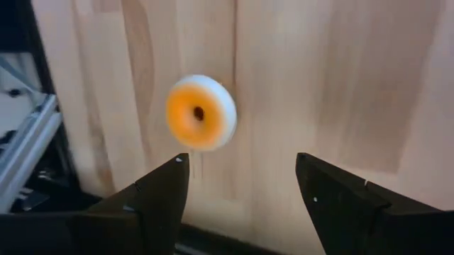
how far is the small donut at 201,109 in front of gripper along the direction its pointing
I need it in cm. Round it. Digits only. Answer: 5
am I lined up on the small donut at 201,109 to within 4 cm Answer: yes
